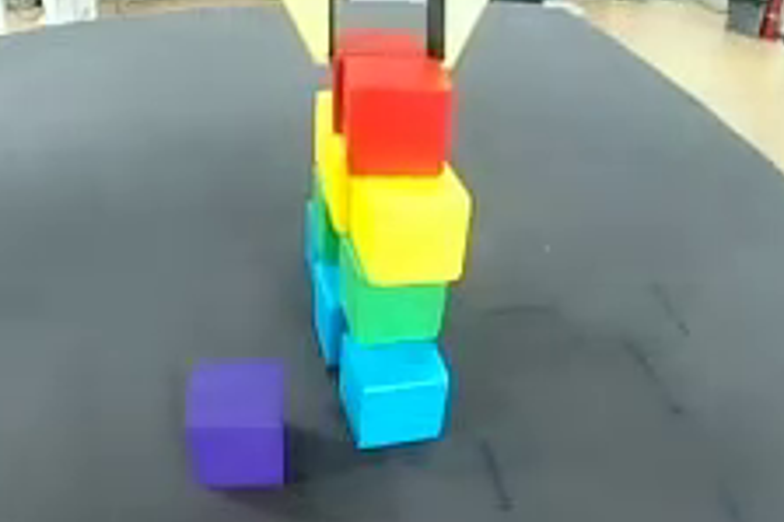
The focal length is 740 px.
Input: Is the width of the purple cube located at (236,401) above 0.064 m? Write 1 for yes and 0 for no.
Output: 0
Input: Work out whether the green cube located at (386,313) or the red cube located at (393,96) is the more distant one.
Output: The green cube
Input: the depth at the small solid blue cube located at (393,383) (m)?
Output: 0.241 m
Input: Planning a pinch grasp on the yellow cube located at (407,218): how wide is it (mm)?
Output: 37 mm
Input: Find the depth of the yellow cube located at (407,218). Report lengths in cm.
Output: 21.6 cm
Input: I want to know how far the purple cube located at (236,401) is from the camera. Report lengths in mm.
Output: 232 mm
